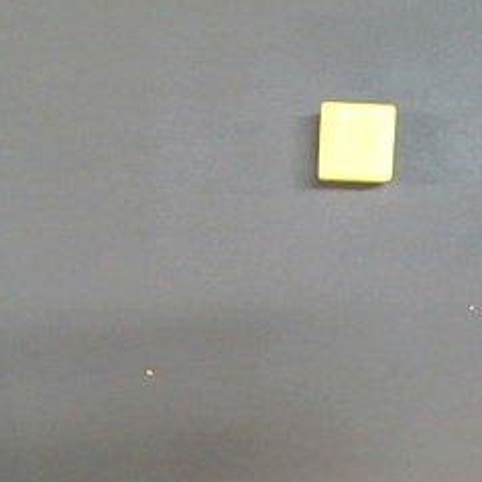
To grasp the yellow block at [356, 131], what opening width is needed?
[A] 5 inches [B] 2 inches [C] 3 inches
B
